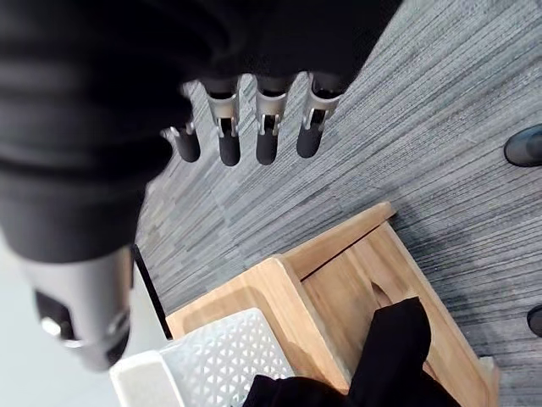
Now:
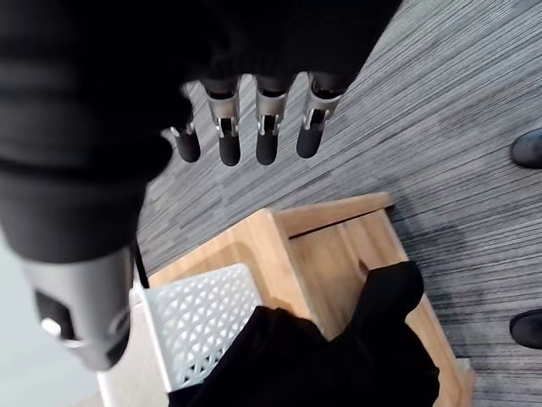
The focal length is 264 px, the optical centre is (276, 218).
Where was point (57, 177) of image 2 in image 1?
[59, 179]
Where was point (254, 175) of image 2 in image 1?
[254, 193]
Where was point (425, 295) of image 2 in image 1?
on the gripper
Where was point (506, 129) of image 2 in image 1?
on the gripper
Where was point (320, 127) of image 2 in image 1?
on the gripper
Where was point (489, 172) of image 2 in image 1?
on the gripper
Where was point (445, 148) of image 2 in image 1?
on the gripper
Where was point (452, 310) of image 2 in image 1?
on the gripper
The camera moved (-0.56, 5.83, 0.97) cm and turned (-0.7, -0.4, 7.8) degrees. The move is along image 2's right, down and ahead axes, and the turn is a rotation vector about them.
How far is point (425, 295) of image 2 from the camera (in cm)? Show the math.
In image 1: it moves with the camera, so can't triangulate
Depth ≈ 7.2 cm
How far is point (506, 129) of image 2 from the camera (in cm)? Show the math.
In image 1: it moves with the camera, so can't triangulate
Depth ≈ 4.6 cm
